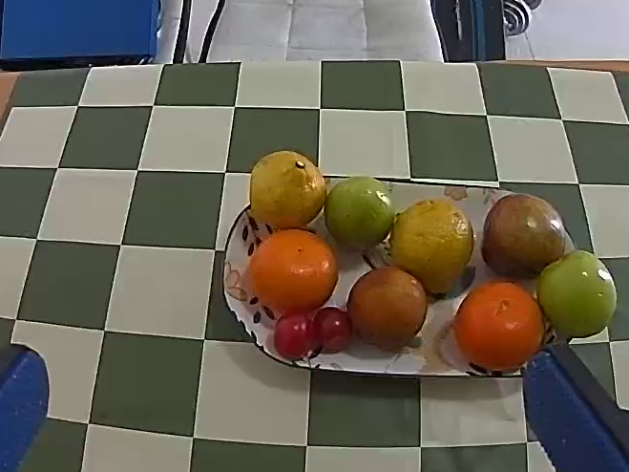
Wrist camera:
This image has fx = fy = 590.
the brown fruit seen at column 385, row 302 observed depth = 0.374 m
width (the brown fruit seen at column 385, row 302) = 0.053 m
